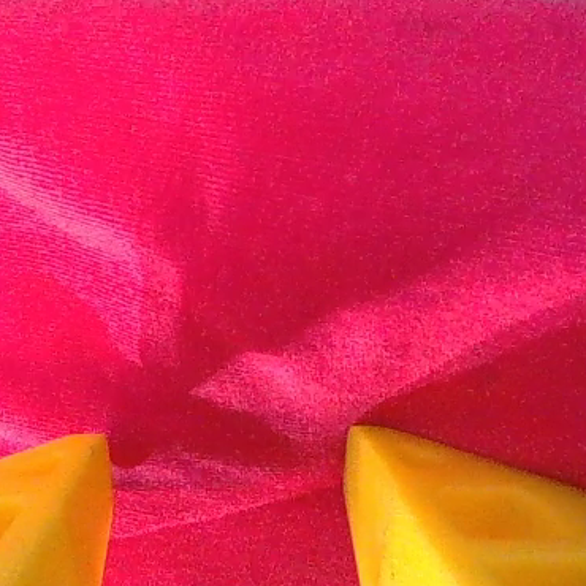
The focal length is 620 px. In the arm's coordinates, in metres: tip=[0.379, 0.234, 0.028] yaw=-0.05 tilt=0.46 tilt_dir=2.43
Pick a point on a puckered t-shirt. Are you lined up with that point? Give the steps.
Puckered t-shirt: at (220, 162)
Going straight down, the gripper lands at: (233, 453)
Gap right in the picture: about 0.001 m
Gap up in the picture: about 0.045 m
Picture right, in the arm's axes = (cos(yaw), sin(yaw)) = (cos(-0.05), sin(-0.05)) = (0.999, -0.050)
Picture up, in the arm's axes = (-sin(yaw), cos(yaw)) = (0.050, 0.999)
Move = gap right * picture right + gap up * picture up = 0.001 * (0.999, -0.050) + 0.045 * (0.050, 0.999) = (0.003, 0.045) m
Goal = tip + move = (0.379, 0.234) + (0.003, 0.045) = (0.382, 0.279) m
Distance to move = sqrt(0.003^2 + 0.045^2) = 0.045 m
Lined up (within 0.02 m)? 0.045 >= 0.02, so no
